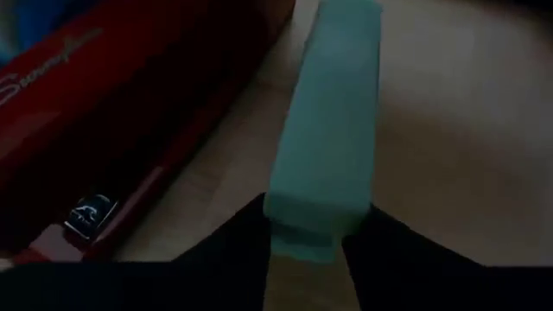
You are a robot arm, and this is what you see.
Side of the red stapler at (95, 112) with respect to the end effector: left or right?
Easy: left.
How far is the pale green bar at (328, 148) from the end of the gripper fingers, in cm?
The gap is 3.5 centimetres.
